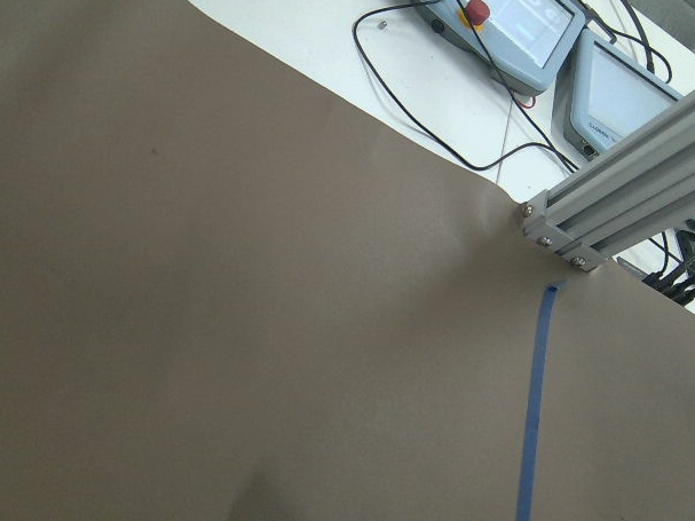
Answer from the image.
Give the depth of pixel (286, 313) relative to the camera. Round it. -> It's about 29 centimeters away.
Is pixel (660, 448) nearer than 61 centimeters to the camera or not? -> yes
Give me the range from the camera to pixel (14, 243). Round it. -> It's 25 centimeters away.
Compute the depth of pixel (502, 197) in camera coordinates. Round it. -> Looks like 41 centimeters.
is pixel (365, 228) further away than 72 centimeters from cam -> no
